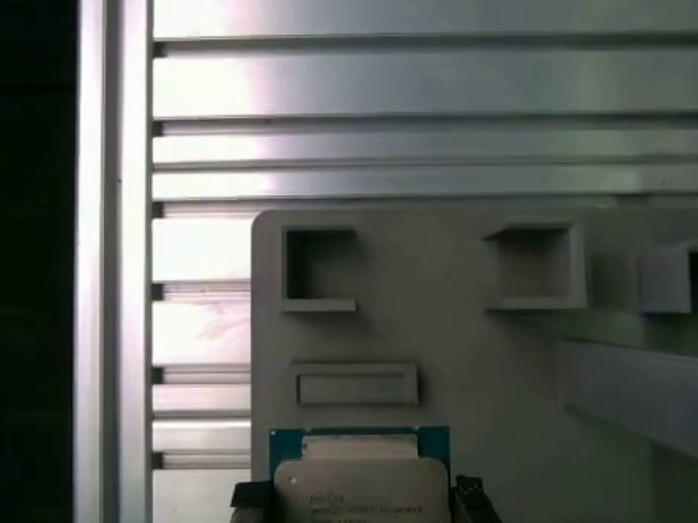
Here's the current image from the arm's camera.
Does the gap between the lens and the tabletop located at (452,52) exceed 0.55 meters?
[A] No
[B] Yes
[A]
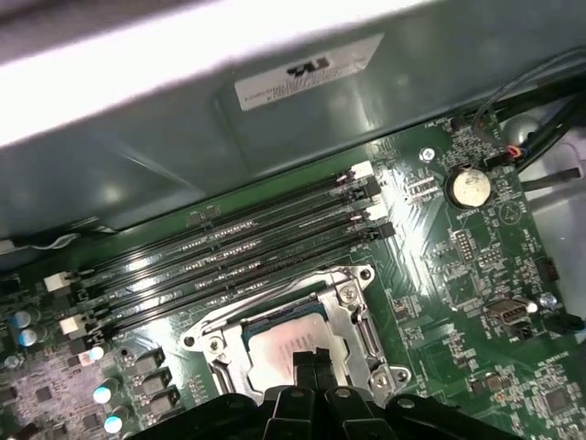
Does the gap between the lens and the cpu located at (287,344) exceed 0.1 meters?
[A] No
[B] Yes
[B]
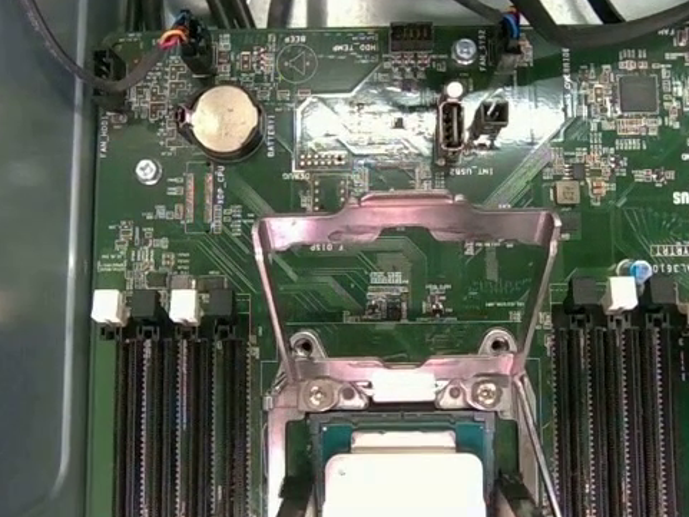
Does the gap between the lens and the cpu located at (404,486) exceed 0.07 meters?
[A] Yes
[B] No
[A]
